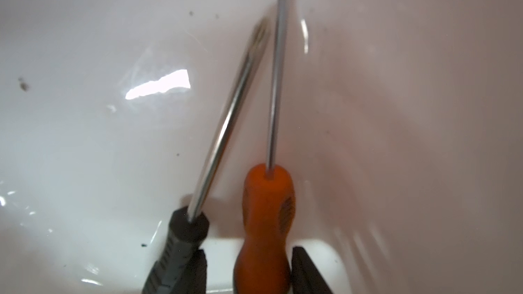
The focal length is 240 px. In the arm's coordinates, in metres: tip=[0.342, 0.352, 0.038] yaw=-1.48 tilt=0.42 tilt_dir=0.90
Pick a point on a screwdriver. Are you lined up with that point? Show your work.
Screwdriver: at (261, 277)
Spot straight below the gripper: (256, 260)
Error right in the image ≈ 0.005 m
Error up in the image ≈ 0.002 m
Image right, in the arm's axes = (cos(yaw), sin(yaw)) = (cos(-1.48), sin(-1.48)) = (0.091, -0.996)
Image up, in the arm's axes = (-sin(yaw), cos(yaw)) = (0.996, 0.091)
Move = error right · image right + error up · image up = 0.005 · (0.091, -0.996) + 0.002 · (0.996, 0.091) = (0.002, -0.005) m
Target = tip + move = (0.342, 0.352) + (0.002, -0.005) = (0.344, 0.347) m
Distance to move = √(0.002² + (-0.005)²) = 0.005 m
Lined up (within 0.02 m)? 0.005 < 0.02, so yes
